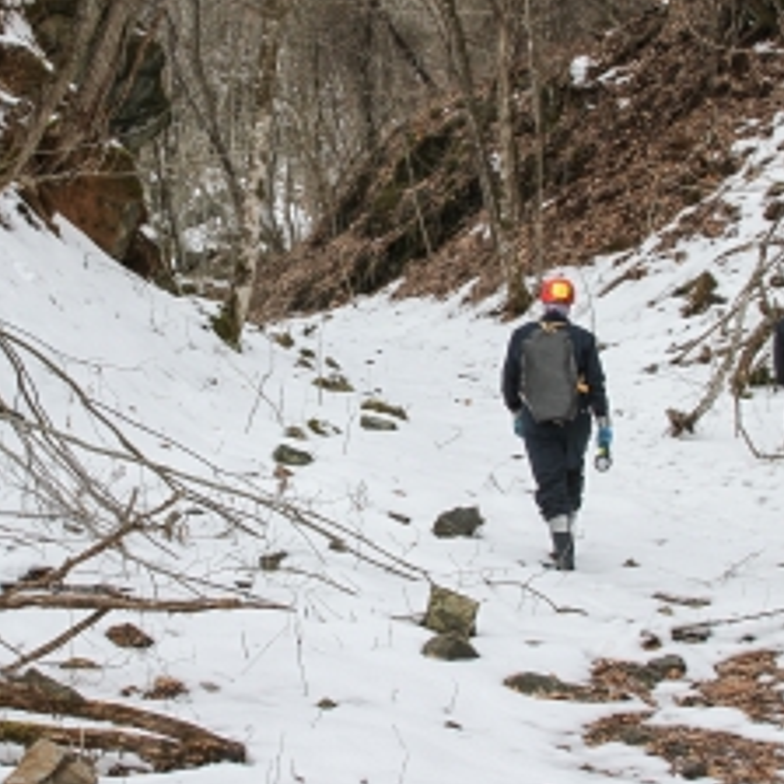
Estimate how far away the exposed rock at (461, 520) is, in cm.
827.3
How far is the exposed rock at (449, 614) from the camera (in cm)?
613.3
